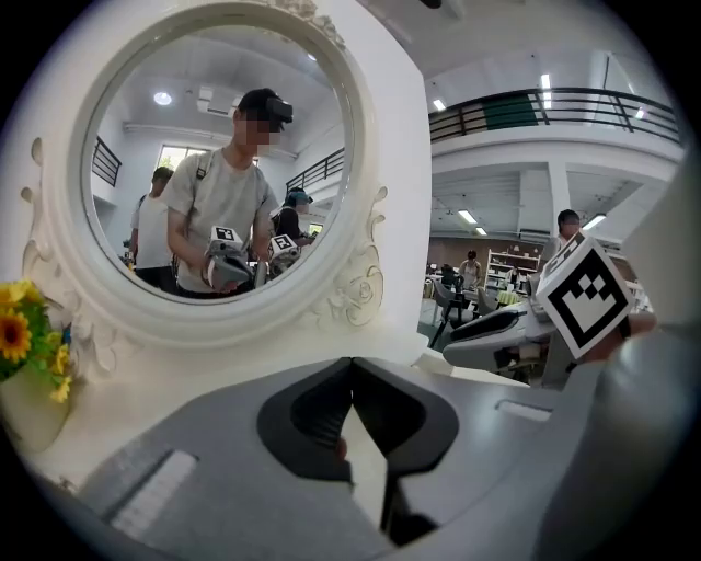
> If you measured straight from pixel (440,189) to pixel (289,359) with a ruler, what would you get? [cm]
~362.3 centimetres.
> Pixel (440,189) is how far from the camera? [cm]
~273.7 centimetres.
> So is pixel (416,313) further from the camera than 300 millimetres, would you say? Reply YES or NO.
YES.
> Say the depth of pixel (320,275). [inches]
~10.5 inches.
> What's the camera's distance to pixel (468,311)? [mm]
~1734 millimetres.
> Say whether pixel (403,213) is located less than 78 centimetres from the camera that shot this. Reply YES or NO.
YES.
